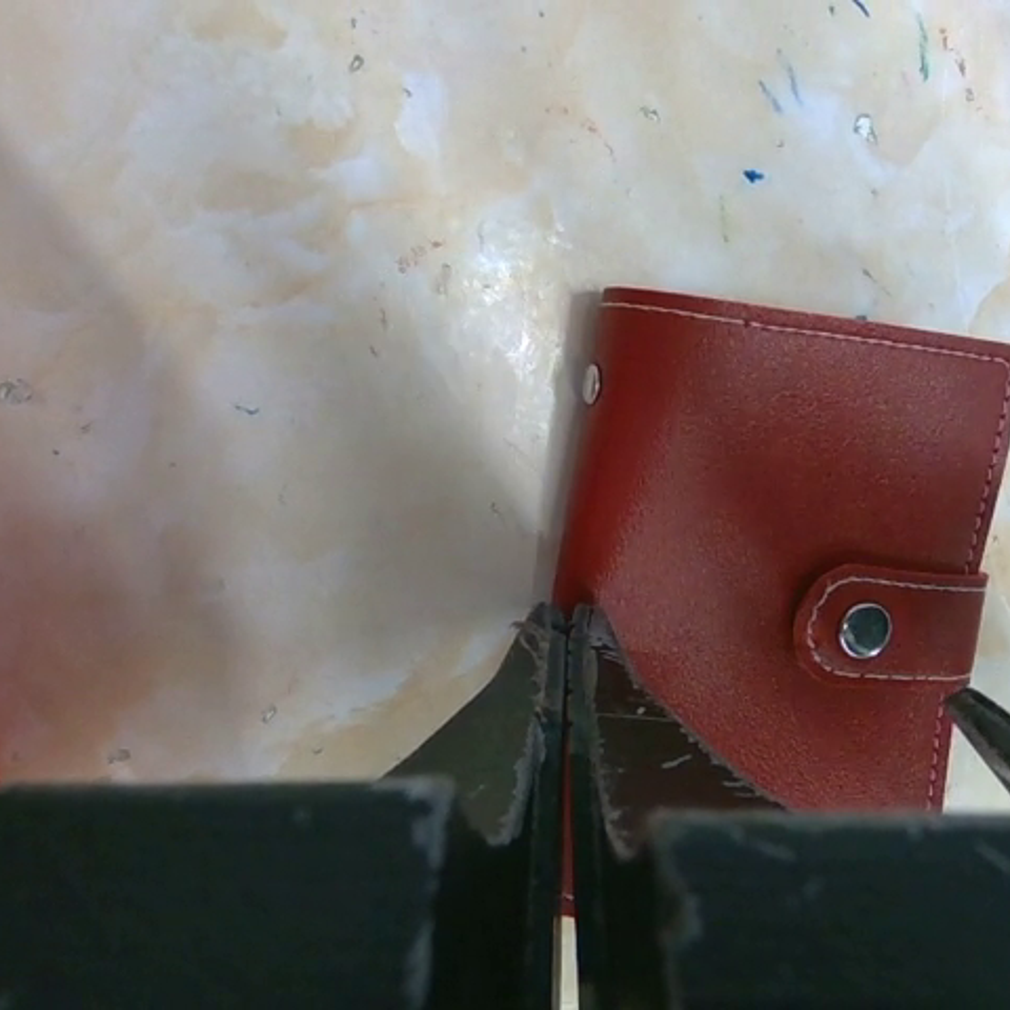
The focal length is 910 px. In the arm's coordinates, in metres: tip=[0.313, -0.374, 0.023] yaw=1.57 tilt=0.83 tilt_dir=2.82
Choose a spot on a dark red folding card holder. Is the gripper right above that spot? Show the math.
Dark red folding card holder: pixel (798, 436)
Going straight down, the gripper lands at: (550, 611)
Gap right in the picture ≈ 0.038 m
Gap up in the picture ≈ 0.031 m
Picture right, in the arm's axes = (cos(yaw), sin(yaw)) = (cos(1.57), sin(1.57)) = (0.001, 1.000)
Picture up, in the arm's axes = (-sin(yaw), cos(yaw)) = (-1.000, 0.001)
Move = gap right × picture right + gap up × picture up = 0.038 × (0.001, 1.000) + 0.031 × (-1.000, 0.001) = (-0.031, 0.038) m
New position = tip + move = (0.313, -0.374) + (-0.031, 0.038) = (0.282, -0.336) m
Length of the move = √((-0.031)² + 0.038²) = 0.049 m
Lined up (within 0.02 m)? 0.049 ≥ 0.02, so no
